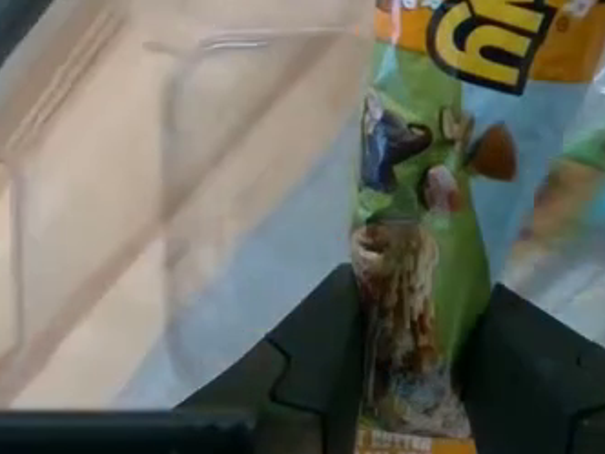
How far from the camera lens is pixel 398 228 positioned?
0.285 feet

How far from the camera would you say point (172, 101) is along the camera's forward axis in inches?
9.73

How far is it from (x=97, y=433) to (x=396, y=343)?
61 millimetres

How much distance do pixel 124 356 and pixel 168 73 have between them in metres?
0.129

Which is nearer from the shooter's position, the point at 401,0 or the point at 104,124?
the point at 401,0

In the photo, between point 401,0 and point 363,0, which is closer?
point 401,0

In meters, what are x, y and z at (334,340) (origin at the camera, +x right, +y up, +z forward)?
(0.004, -0.014, 0.076)

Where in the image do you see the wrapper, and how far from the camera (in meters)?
[412, 340], 0.090 meters

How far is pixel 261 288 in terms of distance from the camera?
252mm

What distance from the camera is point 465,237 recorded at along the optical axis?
0.084 metres

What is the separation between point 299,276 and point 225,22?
4.18 inches

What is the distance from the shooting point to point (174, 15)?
0.791 feet

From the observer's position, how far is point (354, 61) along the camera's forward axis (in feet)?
0.734

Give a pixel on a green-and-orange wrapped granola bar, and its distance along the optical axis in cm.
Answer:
(436,135), 8.1 cm

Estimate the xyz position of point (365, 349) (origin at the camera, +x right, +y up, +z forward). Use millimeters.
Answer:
(10, -19, 91)

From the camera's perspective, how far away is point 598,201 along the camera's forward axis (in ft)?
0.680

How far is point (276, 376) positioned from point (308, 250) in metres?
0.173

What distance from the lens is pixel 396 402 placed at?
0.308 feet

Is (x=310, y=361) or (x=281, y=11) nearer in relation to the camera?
(x=310, y=361)
